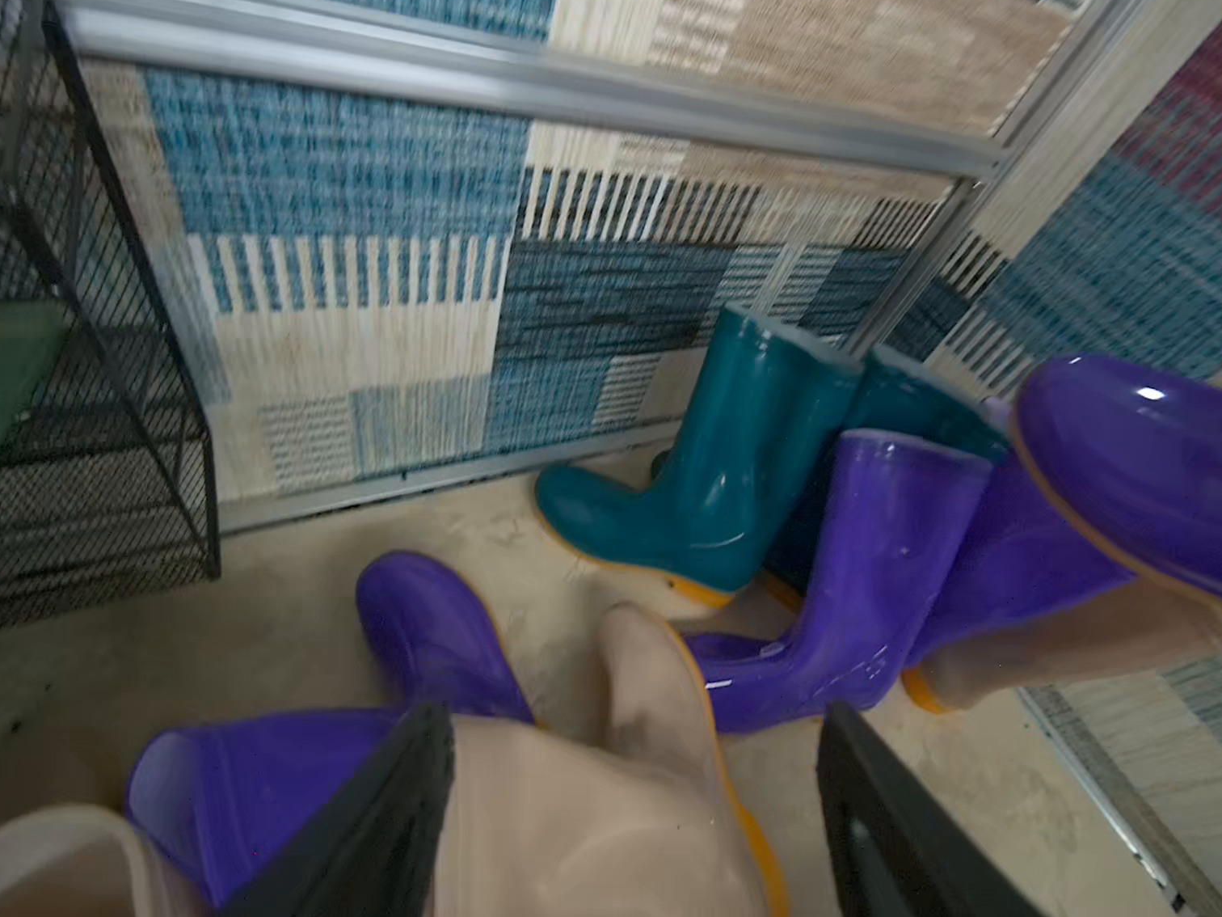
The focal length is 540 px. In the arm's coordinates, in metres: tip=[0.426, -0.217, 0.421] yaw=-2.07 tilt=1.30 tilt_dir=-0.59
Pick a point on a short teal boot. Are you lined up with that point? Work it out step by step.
Short teal boot: at (774, 389)
Going straight down, the gripper lands: below the picture
Offset right in the picture: about 0.180 m
Offset up in the picture: about 0.336 m
Picture right, in the arm's axes = (cos(yaw), sin(yaw)) = (cos(-2.07), sin(-2.07)) = (-0.479, -0.878)
Picture up, in the arm's axes = (-sin(yaw), cos(yaw)) = (0.878, -0.479)
Move = offset right * picture right + offset up * picture up = 0.180 * (-0.479, -0.878) + 0.336 * (0.878, -0.479) = (0.209, -0.319) m
Goal = tip + move = (0.426, -0.217) + (0.209, -0.319) = (0.635, -0.536) m
Distance to move = sqrt(0.209^2 + (-0.319)^2) = 0.381 m
Lined up (within 0.02 m)? 0.381 >= 0.02, so no
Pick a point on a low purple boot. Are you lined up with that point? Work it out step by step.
Low purple boot: at (903, 497)
Going straight down, the gripper lands: below the picture
Offset right in the picture: about 0.295 m
Offset up in the picture: about 0.260 m
Picture right, in the arm's axes = (cos(yaw), sin(yaw)) = (cos(-2.07), sin(-2.07)) = (-0.479, -0.878)
Picture up, in the arm's axes = (-sin(yaw), cos(yaw)) = (0.878, -0.479)
Move = offset right * picture right + offset up * picture up = 0.295 * (-0.479, -0.878) + 0.260 * (0.878, -0.479) = (0.087, -0.384) m
Goal = tip + move = (0.426, -0.217) + (0.087, -0.384) = (0.513, -0.601) m
Distance to move = sqrt(0.087^2 + (-0.384)^2) = 0.394 m
Lined up (within 0.02 m)? 0.394 >= 0.02, so no
